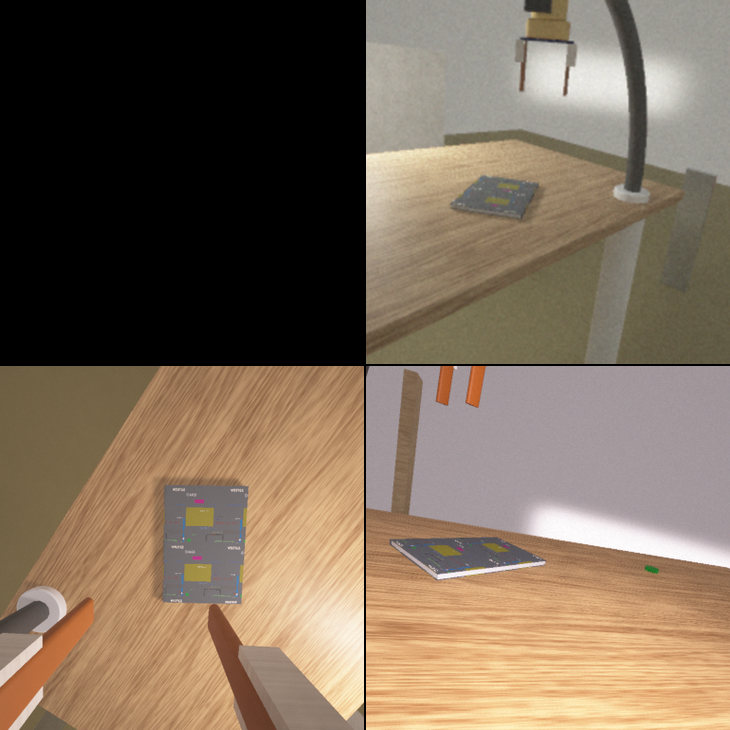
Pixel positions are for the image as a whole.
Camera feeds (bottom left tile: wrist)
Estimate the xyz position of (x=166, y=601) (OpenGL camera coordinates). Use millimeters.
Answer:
(-32, -104, -393)

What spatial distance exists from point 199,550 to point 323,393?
1.139 feet

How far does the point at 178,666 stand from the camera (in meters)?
0.42

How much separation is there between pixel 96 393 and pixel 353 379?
1335 mm

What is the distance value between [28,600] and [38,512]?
3.803 feet

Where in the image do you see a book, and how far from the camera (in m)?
(204, 543), 0.383 m

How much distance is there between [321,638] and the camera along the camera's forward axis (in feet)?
1.40

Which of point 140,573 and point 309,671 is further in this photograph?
point 309,671

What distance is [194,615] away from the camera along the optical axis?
16.10 inches

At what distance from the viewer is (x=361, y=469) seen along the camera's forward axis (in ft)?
1.28

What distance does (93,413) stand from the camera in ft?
3.99

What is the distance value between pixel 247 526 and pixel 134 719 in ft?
1.54

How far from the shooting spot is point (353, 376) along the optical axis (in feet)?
1.22

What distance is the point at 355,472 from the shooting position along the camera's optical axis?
15.38 inches

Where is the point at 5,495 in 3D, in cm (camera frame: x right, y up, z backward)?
(-115.4, 34.4, -124.4)

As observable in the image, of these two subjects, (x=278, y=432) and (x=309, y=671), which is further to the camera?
(x=309, y=671)

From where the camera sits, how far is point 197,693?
42.9 cm
